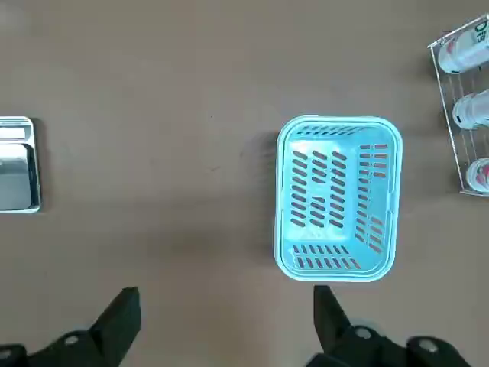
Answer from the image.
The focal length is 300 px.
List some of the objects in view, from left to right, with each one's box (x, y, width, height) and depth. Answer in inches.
1. silver metal tray: [0, 117, 41, 96]; 24.6 in
2. light blue plastic basket: [274, 116, 129, 165]; 24.8 in
3. metal wire rack: [428, 14, 61, 183]; 24.2 in
4. white bottle: [438, 19, 51, 54]; 20.0 in
5. white bottle: [452, 89, 37, 40]; 21.3 in

